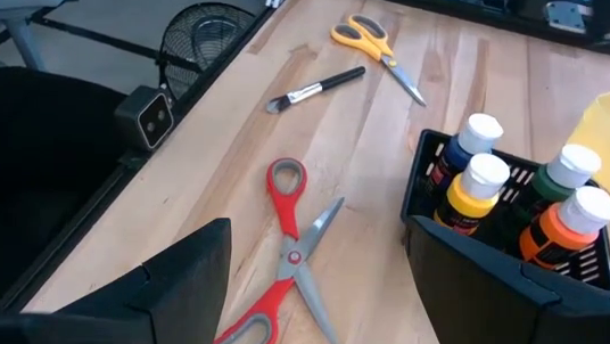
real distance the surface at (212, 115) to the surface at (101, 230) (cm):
17
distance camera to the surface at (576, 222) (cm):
25
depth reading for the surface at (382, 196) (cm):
36
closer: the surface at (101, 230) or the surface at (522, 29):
surface at (101, 230)
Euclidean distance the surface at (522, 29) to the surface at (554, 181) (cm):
40
